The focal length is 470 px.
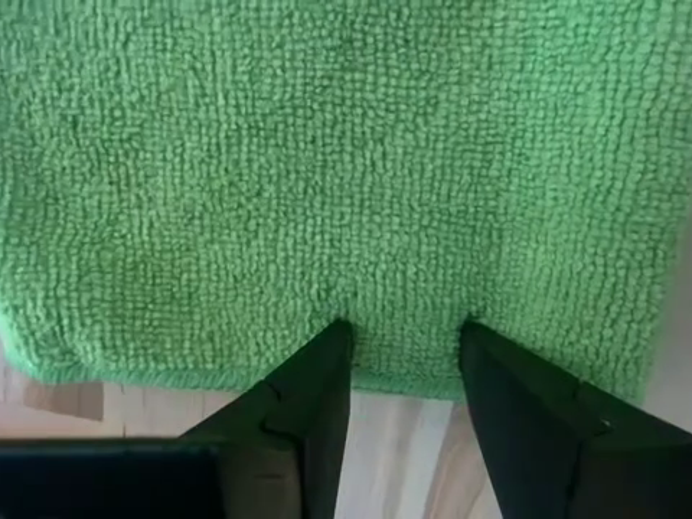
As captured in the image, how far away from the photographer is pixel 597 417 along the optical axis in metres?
0.061

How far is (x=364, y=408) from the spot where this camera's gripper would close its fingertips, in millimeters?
19

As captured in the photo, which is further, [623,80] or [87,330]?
[87,330]

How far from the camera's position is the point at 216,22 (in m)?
0.090

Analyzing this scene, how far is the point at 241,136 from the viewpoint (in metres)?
0.095

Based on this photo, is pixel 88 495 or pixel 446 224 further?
pixel 446 224

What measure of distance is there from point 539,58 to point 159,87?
7.4cm

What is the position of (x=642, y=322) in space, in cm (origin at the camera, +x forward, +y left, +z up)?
(9.1, -6.0, -1.3)

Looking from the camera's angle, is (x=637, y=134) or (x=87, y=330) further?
(x=87, y=330)

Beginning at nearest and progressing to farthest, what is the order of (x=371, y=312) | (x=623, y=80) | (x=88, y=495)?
(x=88, y=495)
(x=623, y=80)
(x=371, y=312)

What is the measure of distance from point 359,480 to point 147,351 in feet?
0.196

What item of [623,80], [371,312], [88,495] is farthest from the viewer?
[371,312]

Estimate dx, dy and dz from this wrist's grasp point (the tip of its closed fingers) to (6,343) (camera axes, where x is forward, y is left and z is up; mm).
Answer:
(1, 93, 1)

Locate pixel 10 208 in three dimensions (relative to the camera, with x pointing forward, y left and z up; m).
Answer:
(0.102, 0.070, 0.011)

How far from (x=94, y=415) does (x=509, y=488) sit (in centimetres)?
9.9

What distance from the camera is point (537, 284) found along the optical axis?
0.095 m

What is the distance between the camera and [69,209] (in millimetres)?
103

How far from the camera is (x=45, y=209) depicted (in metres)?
0.102

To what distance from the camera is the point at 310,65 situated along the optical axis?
0.296 feet

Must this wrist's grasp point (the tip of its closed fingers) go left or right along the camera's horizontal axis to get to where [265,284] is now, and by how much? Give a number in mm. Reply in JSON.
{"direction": "left", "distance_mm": 34}

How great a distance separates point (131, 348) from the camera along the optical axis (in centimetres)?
10.8

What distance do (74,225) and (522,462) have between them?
100mm

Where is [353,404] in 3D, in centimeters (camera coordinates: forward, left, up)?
(10.9, -0.2, -3.4)

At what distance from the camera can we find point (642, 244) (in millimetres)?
87

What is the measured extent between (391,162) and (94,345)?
7.8cm

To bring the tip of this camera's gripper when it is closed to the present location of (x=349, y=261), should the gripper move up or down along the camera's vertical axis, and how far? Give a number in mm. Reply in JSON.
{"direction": "up", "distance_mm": 19}
